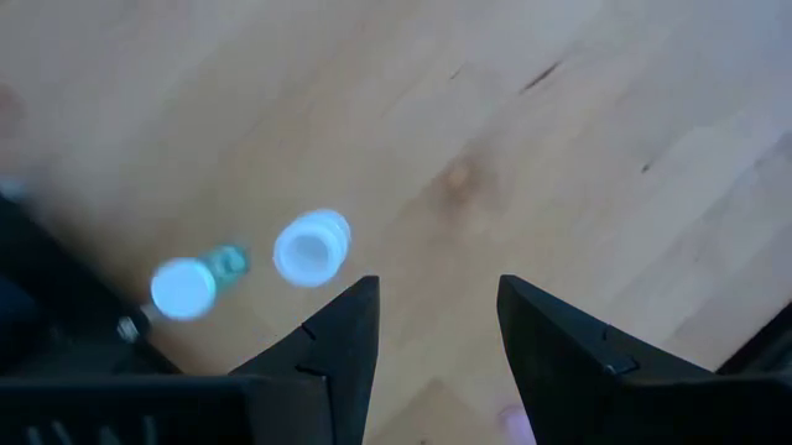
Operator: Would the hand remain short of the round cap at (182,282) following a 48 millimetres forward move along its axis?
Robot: Yes
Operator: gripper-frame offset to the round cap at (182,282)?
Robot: Left: 0.110 metres / down: 0.031 metres / forward: 0.066 metres
